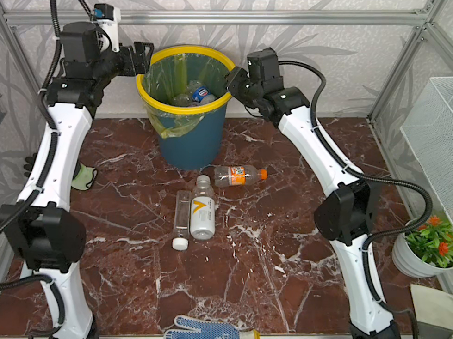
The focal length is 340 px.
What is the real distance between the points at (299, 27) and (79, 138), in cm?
76.7
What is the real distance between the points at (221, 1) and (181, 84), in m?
0.268
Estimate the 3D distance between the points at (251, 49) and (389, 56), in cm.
45.1
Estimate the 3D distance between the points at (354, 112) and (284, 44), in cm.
43.2
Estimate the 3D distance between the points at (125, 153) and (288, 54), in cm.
62.4
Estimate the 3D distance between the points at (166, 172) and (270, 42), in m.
0.525
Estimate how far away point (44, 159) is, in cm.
51.7
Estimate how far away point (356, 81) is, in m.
1.186
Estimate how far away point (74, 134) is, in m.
0.554
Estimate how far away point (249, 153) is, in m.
1.139
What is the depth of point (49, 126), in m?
0.544
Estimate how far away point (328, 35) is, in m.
1.051
